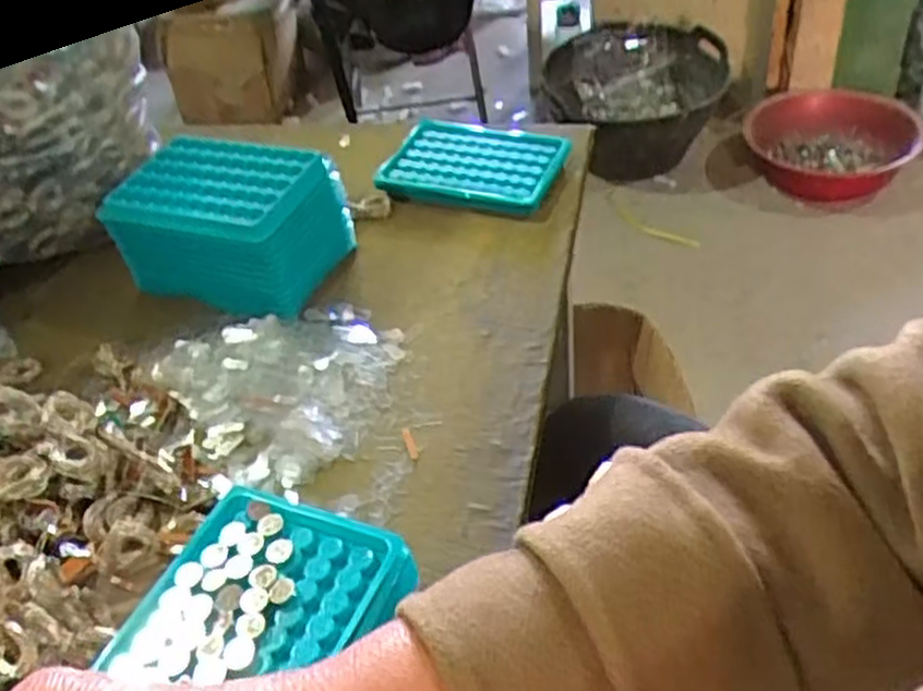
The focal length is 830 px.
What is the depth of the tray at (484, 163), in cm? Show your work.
Opposite edges: (389, 158), (557, 180)
Physical size: about 13.4 cm
Apparent size = sqrt((557 - 389)^2 + (180 - 158)^2) = 169 px
Depth = focal length * physical size / apparent size = 830 * 13.4 / 169 = 65.8 cm
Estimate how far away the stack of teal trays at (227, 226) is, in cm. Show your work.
Opposite edges: (96, 211), (356, 244)
Physical size: about 17.7 cm
Apparent size = sqrt((356 - 96)^2 + (244 - 211)^2) = 262 px
Depth = focal length * physical size / apparent size = 830 * 17.7 / 262 = 56.1 cm
